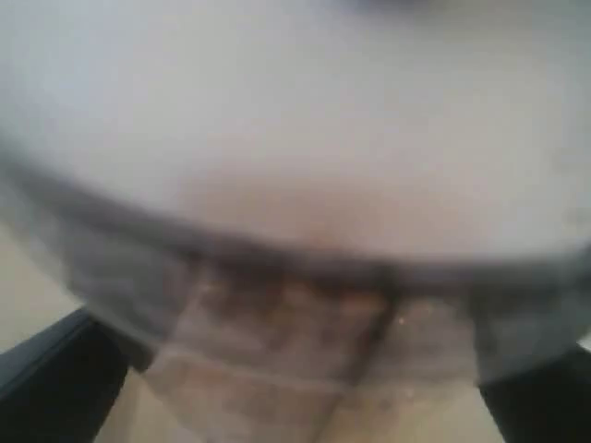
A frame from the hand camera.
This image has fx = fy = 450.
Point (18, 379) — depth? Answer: Depth: 8cm.
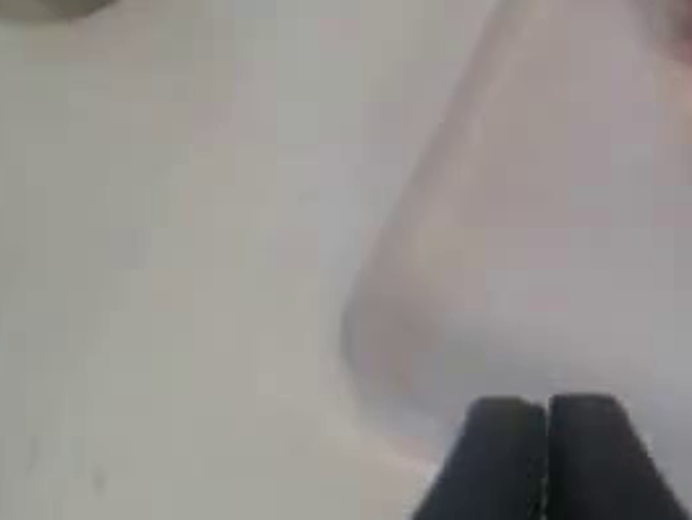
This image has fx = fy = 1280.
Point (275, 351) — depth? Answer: Depth: 32cm.
